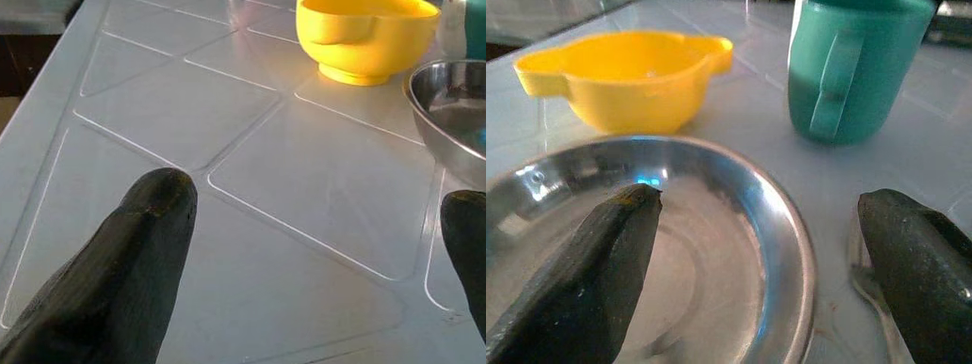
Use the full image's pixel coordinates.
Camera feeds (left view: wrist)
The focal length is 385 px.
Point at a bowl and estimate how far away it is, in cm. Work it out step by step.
Position in the image: (367, 30)
Endpoints: (296, 31), (431, 39)
Size in pixels = sqrt((431 - 296)^2 + (39 - 31)^2) = 135 px
Actual size ≈ 9.5 cm
Depth = focal length * actual size / size in pixels = 385 * 9.5 / 135 = 27.1 cm
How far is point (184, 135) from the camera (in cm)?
21.5
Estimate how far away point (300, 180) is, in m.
0.191
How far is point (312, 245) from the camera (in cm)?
15.6
